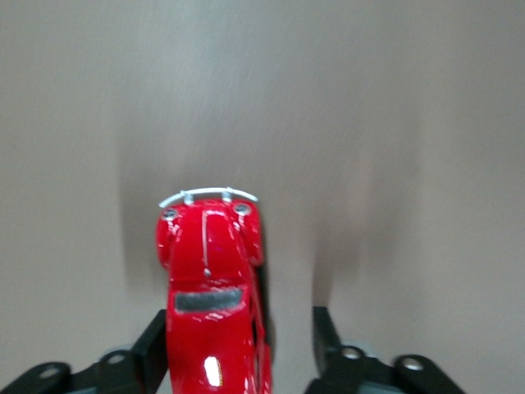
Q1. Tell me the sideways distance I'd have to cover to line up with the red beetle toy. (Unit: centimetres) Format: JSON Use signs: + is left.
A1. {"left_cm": 1.2}

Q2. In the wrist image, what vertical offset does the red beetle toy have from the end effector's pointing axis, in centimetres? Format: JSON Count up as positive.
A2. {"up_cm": 5.2}

